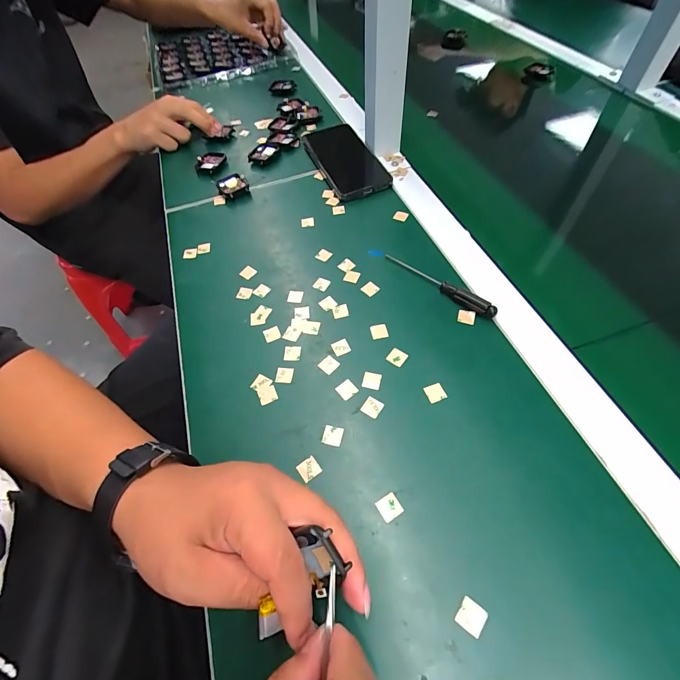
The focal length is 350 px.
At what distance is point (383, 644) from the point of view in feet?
0.706

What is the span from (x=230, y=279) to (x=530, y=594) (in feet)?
1.255

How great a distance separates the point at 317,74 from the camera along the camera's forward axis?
2.287ft

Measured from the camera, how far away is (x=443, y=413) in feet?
0.964

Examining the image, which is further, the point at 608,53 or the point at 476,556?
the point at 608,53

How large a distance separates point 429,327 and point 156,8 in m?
0.954

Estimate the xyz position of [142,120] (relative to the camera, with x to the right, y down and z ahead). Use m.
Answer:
(-0.302, -0.335, 0.535)

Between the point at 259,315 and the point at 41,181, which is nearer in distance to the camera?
the point at 259,315

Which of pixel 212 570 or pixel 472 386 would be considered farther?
pixel 472 386

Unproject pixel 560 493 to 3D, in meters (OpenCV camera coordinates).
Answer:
(0.161, 0.112, 0.256)

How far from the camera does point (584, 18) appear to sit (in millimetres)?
974

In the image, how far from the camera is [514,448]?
0.906ft

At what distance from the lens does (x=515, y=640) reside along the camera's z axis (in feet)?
0.695

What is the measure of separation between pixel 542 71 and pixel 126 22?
1.980m

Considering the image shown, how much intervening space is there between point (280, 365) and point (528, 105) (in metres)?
1.648

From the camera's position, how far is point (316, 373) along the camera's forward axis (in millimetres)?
323

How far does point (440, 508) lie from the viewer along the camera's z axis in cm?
25.4

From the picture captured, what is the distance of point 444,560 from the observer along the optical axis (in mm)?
236

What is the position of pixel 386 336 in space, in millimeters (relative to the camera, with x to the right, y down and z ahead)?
(46, -4, 341)

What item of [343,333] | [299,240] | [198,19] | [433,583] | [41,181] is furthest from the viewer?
[198,19]

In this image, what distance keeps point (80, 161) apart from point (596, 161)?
3.061ft

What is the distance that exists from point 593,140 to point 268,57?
26.07 inches

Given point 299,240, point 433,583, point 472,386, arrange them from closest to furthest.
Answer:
point 433,583
point 472,386
point 299,240
